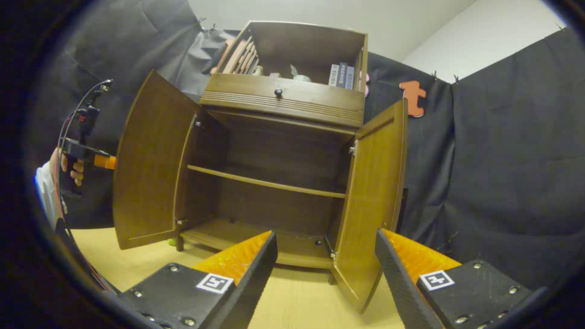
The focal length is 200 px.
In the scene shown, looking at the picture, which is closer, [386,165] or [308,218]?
[386,165]

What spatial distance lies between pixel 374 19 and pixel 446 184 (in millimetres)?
2005

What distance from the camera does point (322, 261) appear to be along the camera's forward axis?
56.7 centimetres

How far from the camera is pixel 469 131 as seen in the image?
73.3cm

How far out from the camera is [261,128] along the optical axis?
0.74 metres

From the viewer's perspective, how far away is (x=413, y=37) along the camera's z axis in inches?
56.69

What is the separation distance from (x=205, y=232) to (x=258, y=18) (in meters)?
2.41

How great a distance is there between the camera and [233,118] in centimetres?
63.5

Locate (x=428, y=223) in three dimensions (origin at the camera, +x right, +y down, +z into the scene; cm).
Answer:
(73.8, 39.3, 84.0)

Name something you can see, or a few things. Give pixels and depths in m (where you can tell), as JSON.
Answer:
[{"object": "light wood floor", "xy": [305, 325]}, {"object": "brown wooden shoe cabinet", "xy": [288, 101], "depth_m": 0.573}]

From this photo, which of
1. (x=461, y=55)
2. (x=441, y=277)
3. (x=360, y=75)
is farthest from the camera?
(x=461, y=55)

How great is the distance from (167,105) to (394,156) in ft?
1.91

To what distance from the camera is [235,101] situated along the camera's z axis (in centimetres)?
57.2

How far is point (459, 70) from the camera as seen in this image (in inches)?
35.12

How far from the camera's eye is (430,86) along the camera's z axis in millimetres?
943

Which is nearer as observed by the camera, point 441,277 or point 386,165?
point 441,277

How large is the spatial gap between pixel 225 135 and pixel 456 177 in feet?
3.96

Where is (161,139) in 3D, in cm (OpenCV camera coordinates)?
(-37.5, -7.1, 45.1)
